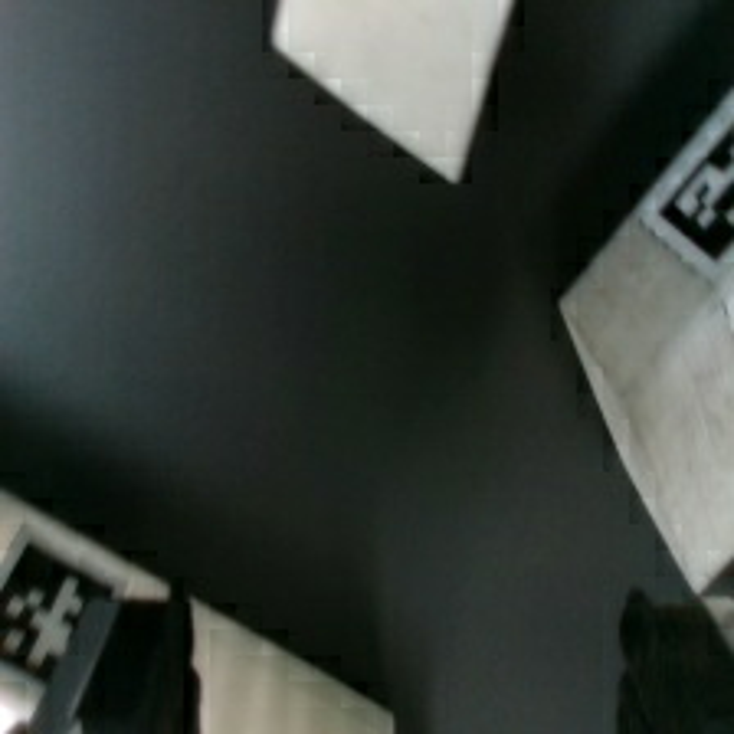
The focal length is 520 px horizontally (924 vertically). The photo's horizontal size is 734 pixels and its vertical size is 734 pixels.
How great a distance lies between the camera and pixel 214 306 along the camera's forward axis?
0.114m

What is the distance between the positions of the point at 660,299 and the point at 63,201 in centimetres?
11.8

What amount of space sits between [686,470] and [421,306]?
5.4 cm

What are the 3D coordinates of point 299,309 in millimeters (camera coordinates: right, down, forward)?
(-16, -6, 115)

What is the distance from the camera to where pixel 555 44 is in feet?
0.344

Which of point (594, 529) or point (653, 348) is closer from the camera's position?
point (653, 348)

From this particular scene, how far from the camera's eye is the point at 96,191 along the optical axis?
10.8 cm

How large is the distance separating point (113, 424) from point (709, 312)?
4.75 inches

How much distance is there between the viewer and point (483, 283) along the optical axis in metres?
0.116

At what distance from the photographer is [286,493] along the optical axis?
125 millimetres

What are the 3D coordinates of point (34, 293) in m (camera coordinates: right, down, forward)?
(-0.073, -0.008, 0.112)

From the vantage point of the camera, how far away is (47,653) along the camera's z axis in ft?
0.350

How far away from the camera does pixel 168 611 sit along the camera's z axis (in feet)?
0.249

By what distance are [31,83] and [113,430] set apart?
4.4 cm

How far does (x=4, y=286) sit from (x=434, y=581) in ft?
0.346

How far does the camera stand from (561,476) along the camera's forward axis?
0.127 meters

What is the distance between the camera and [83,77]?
10.3cm

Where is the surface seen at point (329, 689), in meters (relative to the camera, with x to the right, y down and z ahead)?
(-0.011, 0.049, 0.136)

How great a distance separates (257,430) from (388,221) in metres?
0.041

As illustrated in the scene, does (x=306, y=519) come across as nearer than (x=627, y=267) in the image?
No
